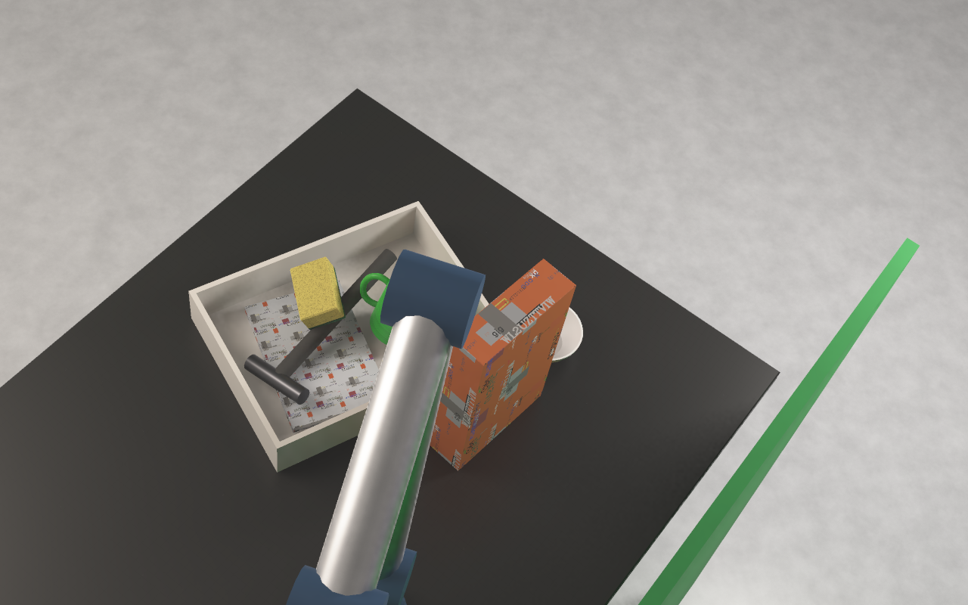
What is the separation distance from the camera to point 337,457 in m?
1.987

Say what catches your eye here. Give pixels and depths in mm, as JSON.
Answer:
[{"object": "book", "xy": [324, 370], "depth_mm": 2047}, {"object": "hammer", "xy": [312, 340], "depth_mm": 2033}]

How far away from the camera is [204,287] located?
203.4 cm

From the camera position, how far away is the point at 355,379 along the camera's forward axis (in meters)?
2.046

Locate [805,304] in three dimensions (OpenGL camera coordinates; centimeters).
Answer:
(78.6, -0.5, -327.7)

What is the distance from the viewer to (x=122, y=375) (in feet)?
6.623

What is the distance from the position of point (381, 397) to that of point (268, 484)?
2.313 ft

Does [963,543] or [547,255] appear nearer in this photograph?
[547,255]

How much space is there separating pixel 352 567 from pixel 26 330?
1932 mm

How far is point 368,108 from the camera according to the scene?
2.372 meters

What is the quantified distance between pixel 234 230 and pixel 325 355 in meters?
0.288

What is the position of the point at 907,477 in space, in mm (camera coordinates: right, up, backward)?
(961, -397, -3041)

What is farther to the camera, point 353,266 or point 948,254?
point 948,254

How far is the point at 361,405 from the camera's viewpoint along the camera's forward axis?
6.416ft

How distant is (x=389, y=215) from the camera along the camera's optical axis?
215.4cm

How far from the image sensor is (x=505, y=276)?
7.243ft

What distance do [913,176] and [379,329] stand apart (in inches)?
79.42

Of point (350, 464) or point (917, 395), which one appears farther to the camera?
point (917, 395)
